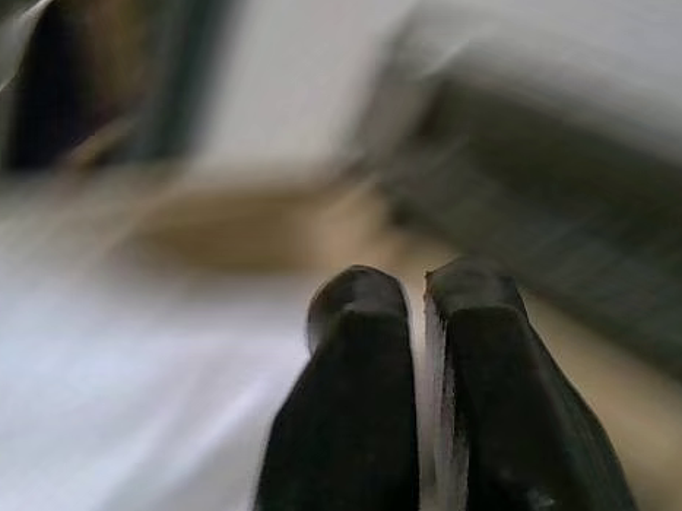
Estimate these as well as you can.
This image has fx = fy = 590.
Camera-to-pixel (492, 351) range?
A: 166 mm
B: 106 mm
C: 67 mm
C
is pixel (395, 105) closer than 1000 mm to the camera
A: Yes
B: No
A
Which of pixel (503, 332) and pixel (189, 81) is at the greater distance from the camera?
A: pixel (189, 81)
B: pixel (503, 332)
A
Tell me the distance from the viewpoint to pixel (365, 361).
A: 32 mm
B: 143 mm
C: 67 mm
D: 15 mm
C
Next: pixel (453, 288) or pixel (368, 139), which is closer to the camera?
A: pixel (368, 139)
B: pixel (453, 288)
B
